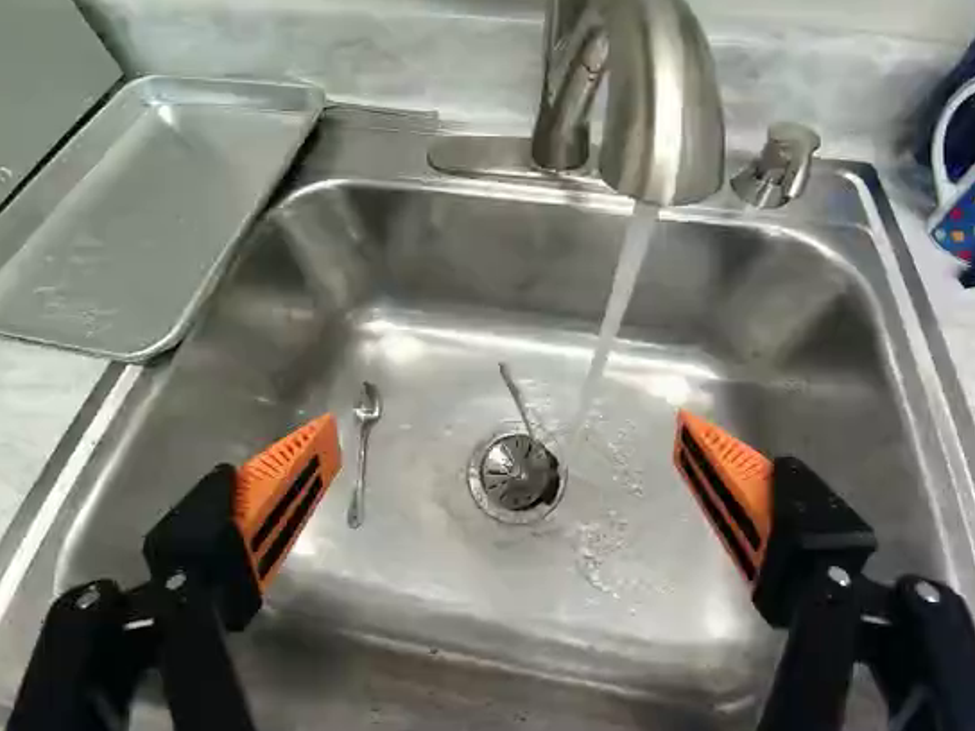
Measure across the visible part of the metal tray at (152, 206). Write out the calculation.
Physical size ≈ 32.5 cm
Opposite edges: (31, 341), (267, 80)
Size in the image = √((267 - 31)² + (341 - 80)²) = 352 px
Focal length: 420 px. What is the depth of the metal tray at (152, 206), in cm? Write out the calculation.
Distance = focal length × physical size / size in the image = 420 × 32.5 / 352 = 38.8 cm
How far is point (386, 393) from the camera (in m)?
0.52
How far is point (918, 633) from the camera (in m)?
0.09
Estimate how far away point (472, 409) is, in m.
0.52
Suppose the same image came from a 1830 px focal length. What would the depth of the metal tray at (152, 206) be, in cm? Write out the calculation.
Distance = focal length × physical size / size in the image = 1830 × 32.5 / 352 = 169.0 cm
